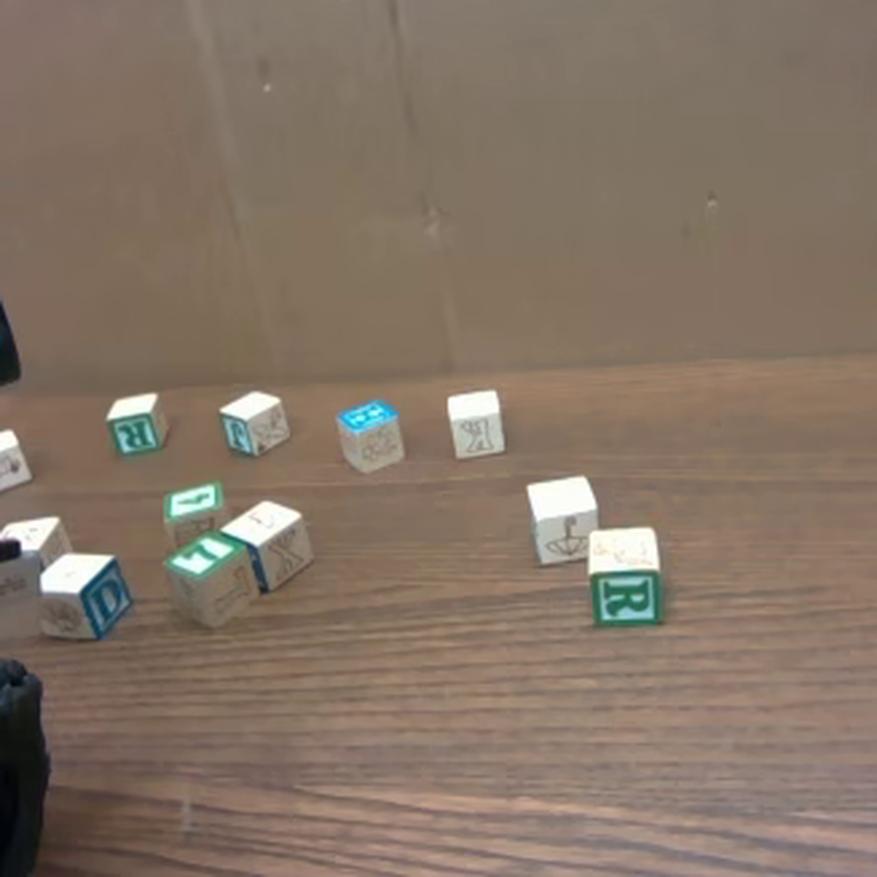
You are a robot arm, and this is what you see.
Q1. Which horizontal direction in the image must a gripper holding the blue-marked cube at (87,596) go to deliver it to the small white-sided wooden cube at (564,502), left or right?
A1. Right.

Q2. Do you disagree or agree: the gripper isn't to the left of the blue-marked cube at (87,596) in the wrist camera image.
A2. Agree.

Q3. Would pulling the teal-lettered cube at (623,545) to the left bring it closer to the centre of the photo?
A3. Yes.

